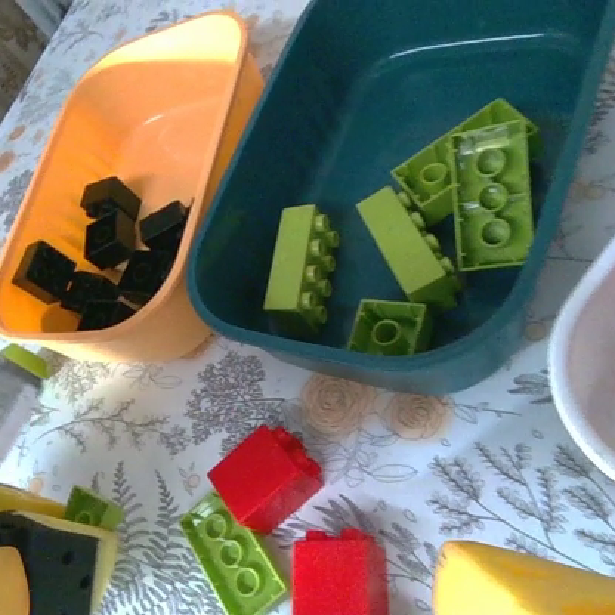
Prompt: Distance of the orange tub @ (189,89) relative to the red brick @ (266,476) in inches? A rough figure will do. Answer in JSON.
Response: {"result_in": 12}

Prompt: Tell me if the red brick is wider than 3 in. Answer in JSON.
Response: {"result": false}

Prompt: Need the farther of the red brick and the orange tub @ (189,89) from the camera. Answer in JSON.
Response: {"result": "orange tub"}

Prompt: Who's farther from the camera here, the lime plate or the teal tub @ (337,89)? Answer in JSON.
Response: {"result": "teal tub"}

Prompt: Please compute the straight-line distance between the teal tub @ (337,89) and the lime plate @ (234,541). (in inches) A rough figure will do. Answer in JSON.
Response: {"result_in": 11}

